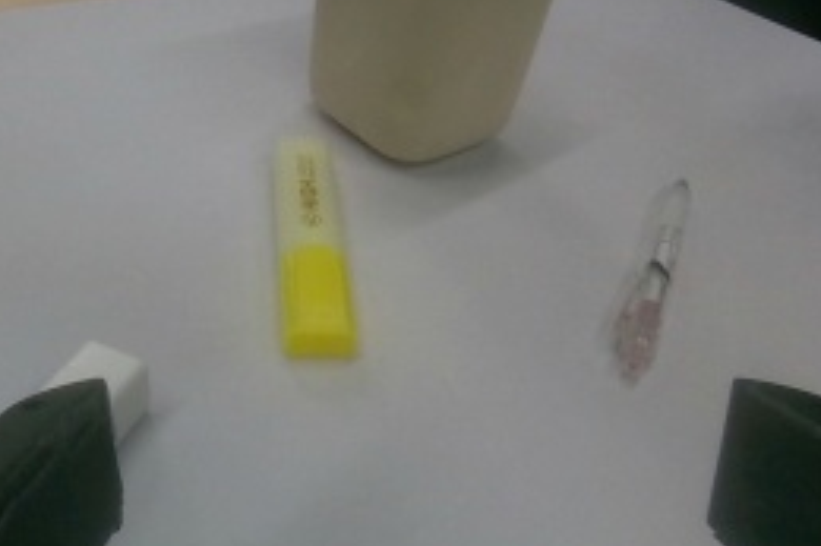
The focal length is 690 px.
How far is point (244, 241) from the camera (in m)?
0.261
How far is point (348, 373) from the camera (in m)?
0.224
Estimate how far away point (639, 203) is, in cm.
32.4
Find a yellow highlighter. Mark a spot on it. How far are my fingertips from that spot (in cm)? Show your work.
Where the fingertips would meet: at (403, 411), depth: about 11.4 cm
Yellow highlighter: at (317, 326), depth: about 21.8 cm
Ahead = object depth - fingertip depth = 21.8 - 11.4 = 10.4 cm
Right of the fingertips: about -1.8 cm
Down from the fingertips: about -2.0 cm
Straight-line distance = sqrt(ahead^2 + right^2 + down^2) = sqrt(10.4^2 + (-1.8)^2 + (-2.0)^2) = 10.7 cm
